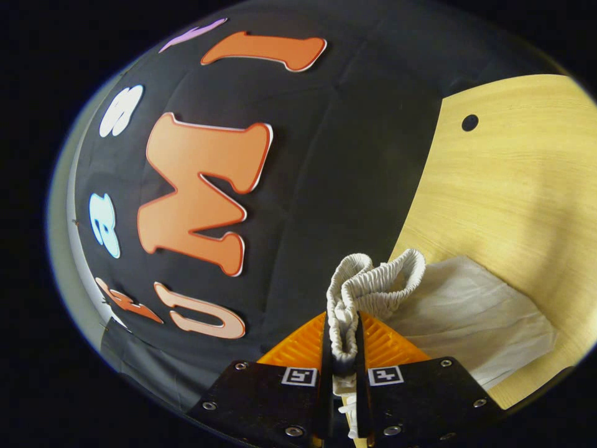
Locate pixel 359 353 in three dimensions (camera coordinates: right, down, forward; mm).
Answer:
(26, 72, 75)

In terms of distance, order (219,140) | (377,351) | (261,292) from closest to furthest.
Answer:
(377,351) < (219,140) < (261,292)

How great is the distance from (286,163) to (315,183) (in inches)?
3.12

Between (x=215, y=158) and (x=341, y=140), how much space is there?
272 mm

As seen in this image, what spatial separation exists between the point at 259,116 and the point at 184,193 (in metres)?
0.248

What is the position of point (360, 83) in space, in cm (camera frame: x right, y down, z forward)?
(12.4, -38.5, 34.5)

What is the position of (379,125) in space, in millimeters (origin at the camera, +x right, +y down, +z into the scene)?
(174, -264, 383)

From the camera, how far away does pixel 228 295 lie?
0.504m

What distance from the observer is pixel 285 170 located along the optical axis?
1.321ft

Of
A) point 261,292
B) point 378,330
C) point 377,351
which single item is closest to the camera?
point 377,351

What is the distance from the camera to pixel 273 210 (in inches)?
16.94

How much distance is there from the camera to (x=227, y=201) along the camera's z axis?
41.2 centimetres

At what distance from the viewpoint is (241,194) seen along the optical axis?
1.347 ft

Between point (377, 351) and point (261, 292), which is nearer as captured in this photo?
point (377, 351)

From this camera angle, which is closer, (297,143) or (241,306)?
(297,143)

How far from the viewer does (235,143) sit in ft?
1.213

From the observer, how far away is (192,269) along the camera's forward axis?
0.471 meters

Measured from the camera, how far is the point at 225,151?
1.225 ft

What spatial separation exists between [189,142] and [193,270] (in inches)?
13.93

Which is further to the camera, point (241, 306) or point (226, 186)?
point (241, 306)

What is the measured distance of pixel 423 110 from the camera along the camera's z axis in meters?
0.361

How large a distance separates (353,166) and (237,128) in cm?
27.1

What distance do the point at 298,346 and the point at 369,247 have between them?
1.416 feet
